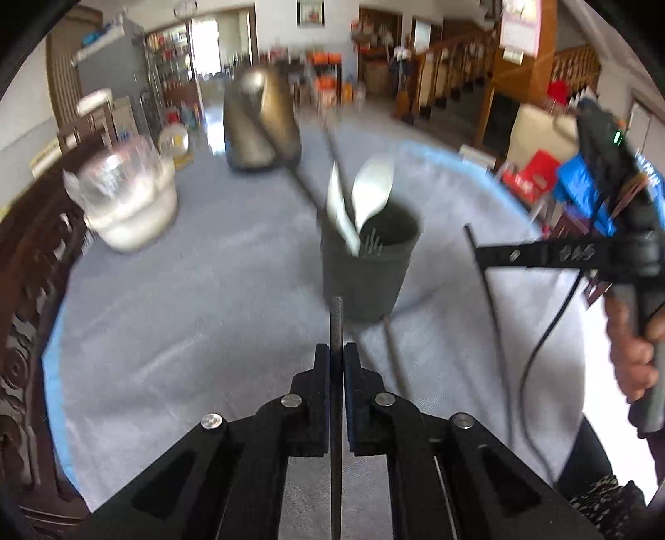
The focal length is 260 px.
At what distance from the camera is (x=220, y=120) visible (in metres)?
2.87

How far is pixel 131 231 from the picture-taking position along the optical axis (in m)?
0.29

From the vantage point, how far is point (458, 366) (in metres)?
0.22

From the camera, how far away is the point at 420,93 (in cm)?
222.0

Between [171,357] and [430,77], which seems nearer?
[171,357]

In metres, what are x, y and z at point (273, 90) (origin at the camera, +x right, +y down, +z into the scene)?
(-0.103, -0.342, 0.343)

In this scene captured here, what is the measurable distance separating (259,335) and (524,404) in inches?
11.37

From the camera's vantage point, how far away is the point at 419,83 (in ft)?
6.93

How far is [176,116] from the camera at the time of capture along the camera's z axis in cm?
256.1

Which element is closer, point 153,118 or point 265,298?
point 265,298

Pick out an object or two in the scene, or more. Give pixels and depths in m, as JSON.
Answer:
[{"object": "dark utensil cup", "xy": [366, 270], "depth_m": 0.187}]

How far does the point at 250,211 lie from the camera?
377 millimetres

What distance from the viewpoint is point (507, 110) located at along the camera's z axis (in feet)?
4.31

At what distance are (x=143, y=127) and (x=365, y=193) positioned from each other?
8.851 feet

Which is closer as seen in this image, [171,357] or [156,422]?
[156,422]

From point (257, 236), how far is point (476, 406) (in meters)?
0.33

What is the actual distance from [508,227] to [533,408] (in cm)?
29.0

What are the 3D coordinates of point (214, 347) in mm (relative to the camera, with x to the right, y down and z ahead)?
(-119, 63, 234)
